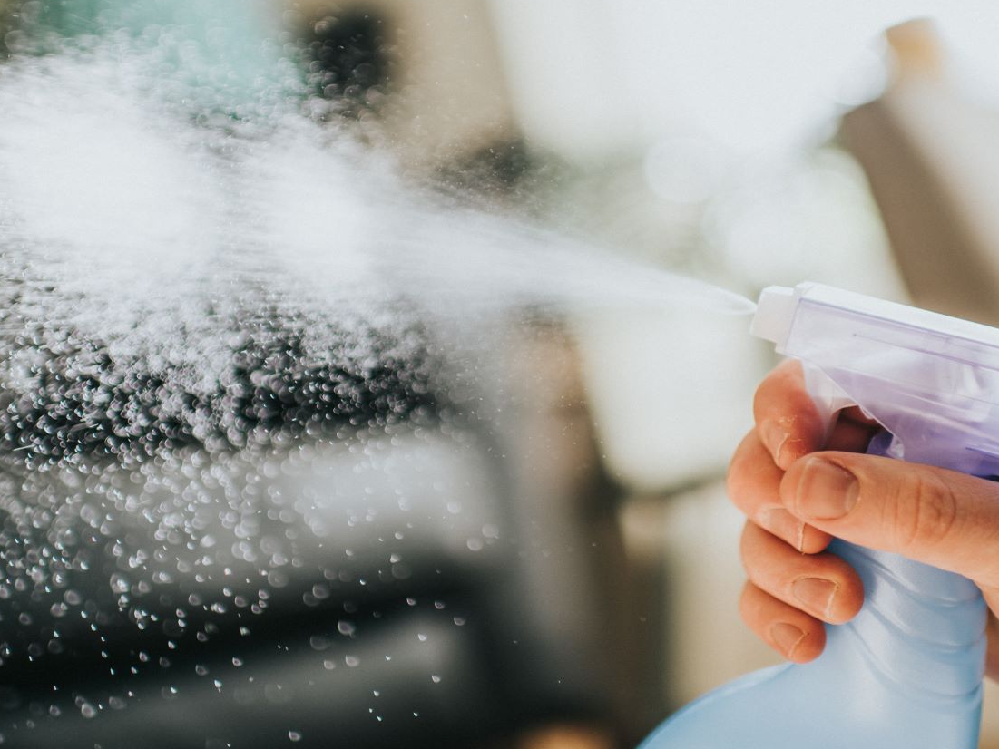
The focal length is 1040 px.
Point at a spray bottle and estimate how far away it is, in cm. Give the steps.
Pixel: (906, 598)
Endpoints: (829, 748), (965, 323)
Size in pixels = √((965 - 829)² + (748 - 323)²) = 446 px
Real size ≈ 11.0 cm
Depth = focal length · real size / size in pixels = 1040 · 11.0 / 446 = 25.7 cm
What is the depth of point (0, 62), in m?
0.338
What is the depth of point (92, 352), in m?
0.304
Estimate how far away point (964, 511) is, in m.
0.245
